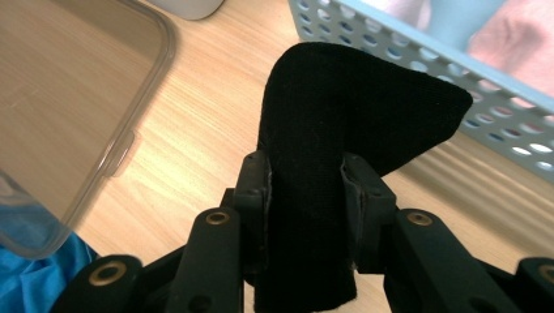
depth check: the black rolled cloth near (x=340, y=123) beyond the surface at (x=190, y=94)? No
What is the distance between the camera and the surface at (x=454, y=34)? 198mm
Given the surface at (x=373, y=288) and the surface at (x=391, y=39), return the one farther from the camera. The surface at (x=373, y=288)
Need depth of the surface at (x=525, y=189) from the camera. 181mm
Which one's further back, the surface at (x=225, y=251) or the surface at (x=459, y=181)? The surface at (x=459, y=181)
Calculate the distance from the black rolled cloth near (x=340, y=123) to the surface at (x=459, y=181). 126mm
